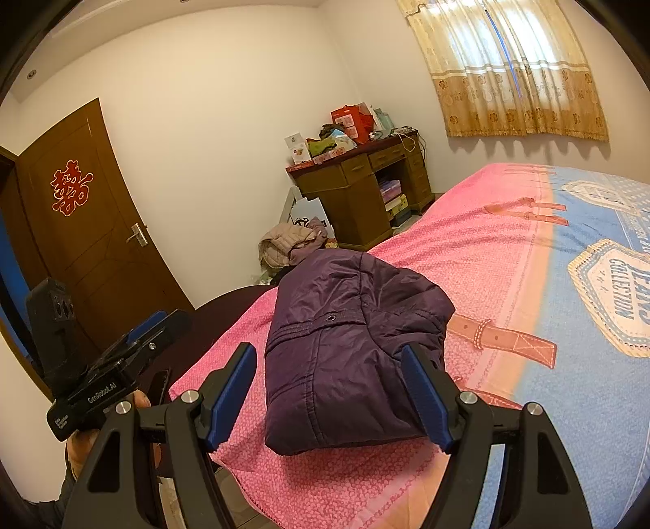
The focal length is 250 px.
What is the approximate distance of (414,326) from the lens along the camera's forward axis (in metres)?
0.24

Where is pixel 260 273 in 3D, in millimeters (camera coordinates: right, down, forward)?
(-497, -52, 1841)

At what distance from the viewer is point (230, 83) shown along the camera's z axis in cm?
134.6

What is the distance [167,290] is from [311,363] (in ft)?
5.09

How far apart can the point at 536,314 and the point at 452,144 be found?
1992 millimetres

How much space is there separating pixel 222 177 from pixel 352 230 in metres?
0.98

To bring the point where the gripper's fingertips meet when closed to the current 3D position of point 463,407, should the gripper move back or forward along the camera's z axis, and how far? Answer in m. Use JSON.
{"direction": "back", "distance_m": 0.058}

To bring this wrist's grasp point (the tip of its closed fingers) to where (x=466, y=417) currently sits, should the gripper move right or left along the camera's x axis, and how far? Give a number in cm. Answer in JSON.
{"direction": "right", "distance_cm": 4.8}

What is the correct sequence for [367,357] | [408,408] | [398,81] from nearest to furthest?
[408,408]
[367,357]
[398,81]

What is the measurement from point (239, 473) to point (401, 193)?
6.991ft

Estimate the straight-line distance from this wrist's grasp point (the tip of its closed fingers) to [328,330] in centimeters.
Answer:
15.1

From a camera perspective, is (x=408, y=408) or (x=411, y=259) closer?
(x=408, y=408)

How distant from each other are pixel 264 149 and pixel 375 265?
170.4cm

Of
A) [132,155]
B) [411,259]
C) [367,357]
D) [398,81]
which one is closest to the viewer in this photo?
[367,357]

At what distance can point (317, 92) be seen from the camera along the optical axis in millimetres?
1766

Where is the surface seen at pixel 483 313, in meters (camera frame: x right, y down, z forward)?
(0.258, 0.054, 0.355)

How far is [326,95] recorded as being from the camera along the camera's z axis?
182.1 cm

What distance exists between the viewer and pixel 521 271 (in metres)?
0.39

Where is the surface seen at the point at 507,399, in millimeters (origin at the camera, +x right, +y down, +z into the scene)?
(225, 148, 225)

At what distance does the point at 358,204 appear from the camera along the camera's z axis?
1567mm

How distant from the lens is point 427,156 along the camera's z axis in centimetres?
196.6

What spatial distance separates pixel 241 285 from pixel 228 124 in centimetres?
119.9

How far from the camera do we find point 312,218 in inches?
68.90

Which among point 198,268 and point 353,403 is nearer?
point 353,403

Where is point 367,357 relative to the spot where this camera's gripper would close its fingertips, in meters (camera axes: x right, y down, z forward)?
(0.038, 0.036, 0.101)

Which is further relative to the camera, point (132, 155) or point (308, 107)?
point (308, 107)

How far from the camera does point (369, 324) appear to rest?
26.6 cm
